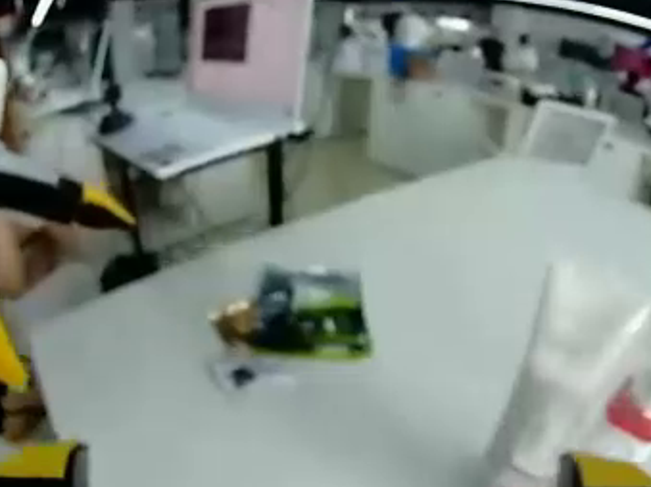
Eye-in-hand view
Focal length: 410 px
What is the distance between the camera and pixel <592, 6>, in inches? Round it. roughly 120 inches
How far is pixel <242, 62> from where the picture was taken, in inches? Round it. roughly 26 inches
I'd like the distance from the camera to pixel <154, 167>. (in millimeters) roughly 491 millimeters
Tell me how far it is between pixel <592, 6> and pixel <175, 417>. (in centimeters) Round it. roughly 480 centimeters
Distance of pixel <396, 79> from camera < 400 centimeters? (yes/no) yes
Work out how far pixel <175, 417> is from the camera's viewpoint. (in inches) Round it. roughly 12 inches
